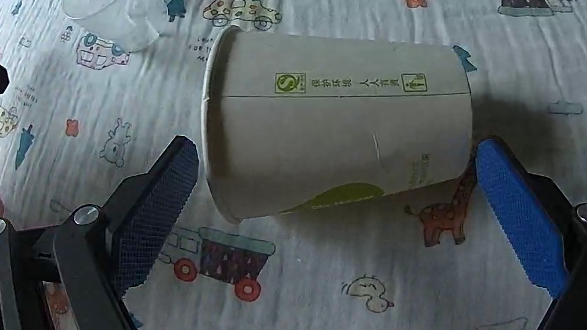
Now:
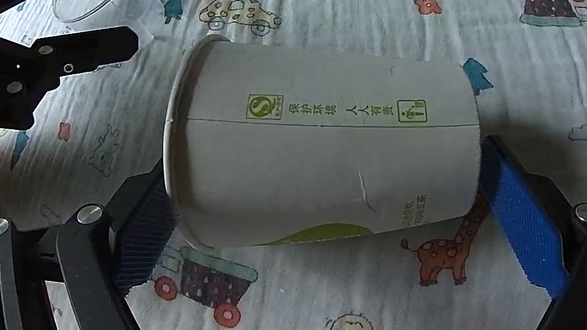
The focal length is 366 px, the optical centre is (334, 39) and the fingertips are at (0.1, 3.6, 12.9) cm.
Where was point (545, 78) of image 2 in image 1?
[522, 61]
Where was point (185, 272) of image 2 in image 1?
[204, 251]
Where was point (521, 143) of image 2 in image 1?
[504, 118]
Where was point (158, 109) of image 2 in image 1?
[169, 99]
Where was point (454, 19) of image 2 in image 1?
[439, 12]
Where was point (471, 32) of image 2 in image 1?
[455, 23]
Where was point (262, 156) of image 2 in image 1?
[290, 125]
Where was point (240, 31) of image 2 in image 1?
[244, 26]
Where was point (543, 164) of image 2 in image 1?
[526, 135]
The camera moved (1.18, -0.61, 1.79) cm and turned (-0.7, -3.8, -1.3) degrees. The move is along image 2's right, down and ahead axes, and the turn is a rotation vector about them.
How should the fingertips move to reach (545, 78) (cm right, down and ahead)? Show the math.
In image 1: (522, 61)
Lens distortion: too large to triangulate
Depth ≈ 14.6 cm
Right of the camera ≈ 9.6 cm
Down from the camera ≈ 1.8 cm
Offset = (right, down, depth) − fingertips = (9.6, 1.8, 14.6) − (0.1, 3.6, 12.9) = (9.5, -1.8, 1.7) cm
If I closed now, would that point be between the fingertips? no
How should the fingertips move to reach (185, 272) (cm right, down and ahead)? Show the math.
In image 1: (204, 251)
Lens distortion: too large to triangulate
Depth ≈ 12.0 cm
Right of the camera ≈ -6.2 cm
Down from the camera ≈ 9.7 cm
Offset = (right, down, depth) − fingertips = (-6.2, 9.7, 12.0) − (0.1, 3.6, 12.9) = (-6.3, 6.1, -0.9) cm
If I closed now, would that point be between the fingertips? no
